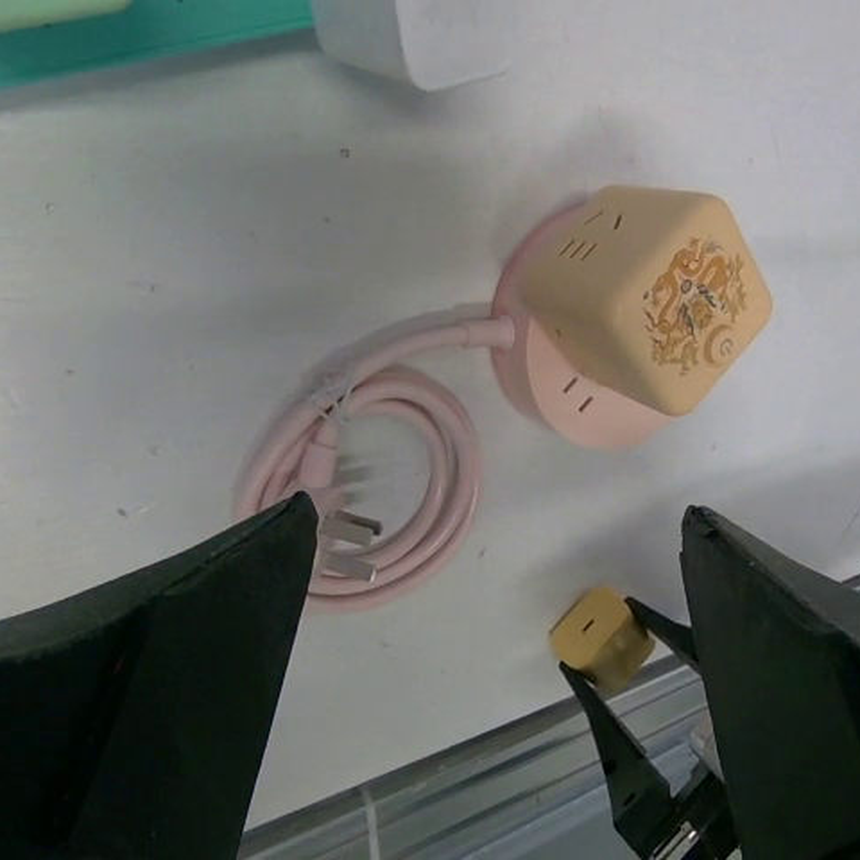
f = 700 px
Operator: Should a hand pushing the yellow plug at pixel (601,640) toward the gripper rest on its right side, camera's view?
Robot: yes
Operator: Which way must the camera pan, left or right, for the yellow plug to arrive at the middle of the frame?
Robot: right
Operator: If a background remover erased everything farther away than the nearer of the yellow plug and the white charger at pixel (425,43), would the yellow plug survive?
Robot: no
Operator: If I tell someone to run a cable straight from the camera to one object, which needs more cable, the yellow plug or the white charger?
Robot: the yellow plug
